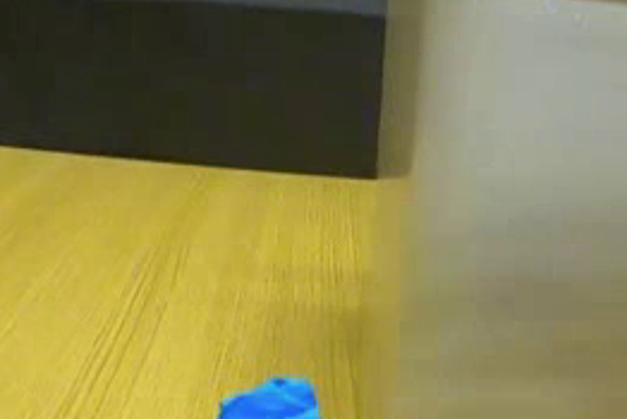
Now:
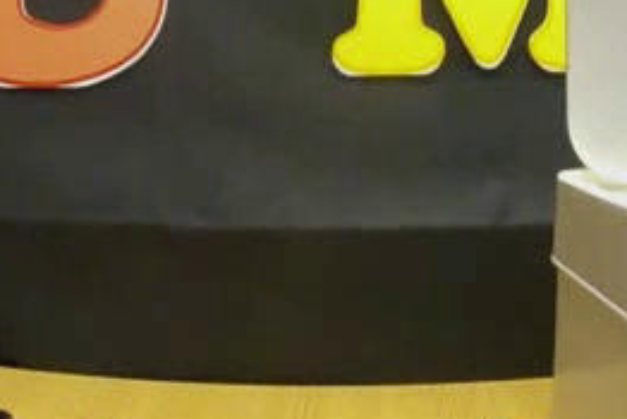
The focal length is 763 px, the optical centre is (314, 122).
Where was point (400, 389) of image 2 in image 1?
[291, 176]
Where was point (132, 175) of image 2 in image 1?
out of view
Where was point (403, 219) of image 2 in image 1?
[306, 8]
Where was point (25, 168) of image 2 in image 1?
out of view
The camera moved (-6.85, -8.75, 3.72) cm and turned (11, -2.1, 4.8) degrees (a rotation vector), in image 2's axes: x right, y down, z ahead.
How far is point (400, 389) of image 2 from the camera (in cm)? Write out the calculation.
Same point in image 1: (291, 176)
Lens distortion: too large to triangulate
Estimated depth ~ 68.2 cm
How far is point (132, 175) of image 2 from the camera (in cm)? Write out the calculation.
Same point in image 1: out of view, so can't triangulate
Estimated depth ~ 72.3 cm
